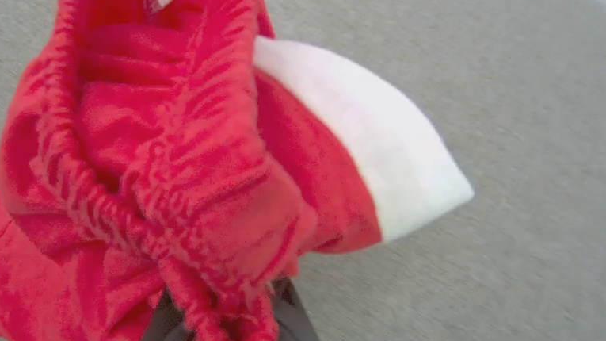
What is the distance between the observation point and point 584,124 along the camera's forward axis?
0.853 feet

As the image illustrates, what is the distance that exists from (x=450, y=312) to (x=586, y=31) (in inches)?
8.99

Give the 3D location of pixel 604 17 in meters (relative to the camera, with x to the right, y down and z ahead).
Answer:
(0.212, -0.109, 0.317)

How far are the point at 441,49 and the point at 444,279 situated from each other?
5.22 inches

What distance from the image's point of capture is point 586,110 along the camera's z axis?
266 mm

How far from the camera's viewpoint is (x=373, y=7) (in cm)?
24.6

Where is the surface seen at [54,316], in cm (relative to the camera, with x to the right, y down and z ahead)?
(-8.2, 4.8, 11.4)

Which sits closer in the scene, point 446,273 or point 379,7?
point 446,273

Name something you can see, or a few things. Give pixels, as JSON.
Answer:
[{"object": "white band", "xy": [375, 150]}]

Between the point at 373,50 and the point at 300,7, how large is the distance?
0.047 m

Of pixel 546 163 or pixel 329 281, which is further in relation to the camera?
pixel 546 163

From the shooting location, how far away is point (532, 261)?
0.212 m

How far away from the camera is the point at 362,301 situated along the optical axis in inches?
7.22

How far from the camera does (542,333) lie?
201 mm

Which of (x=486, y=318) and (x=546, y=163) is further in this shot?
(x=546, y=163)

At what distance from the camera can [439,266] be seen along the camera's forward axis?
19.8 cm

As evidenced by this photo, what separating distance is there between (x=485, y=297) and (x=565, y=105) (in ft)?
0.442

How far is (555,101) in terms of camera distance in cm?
26.0
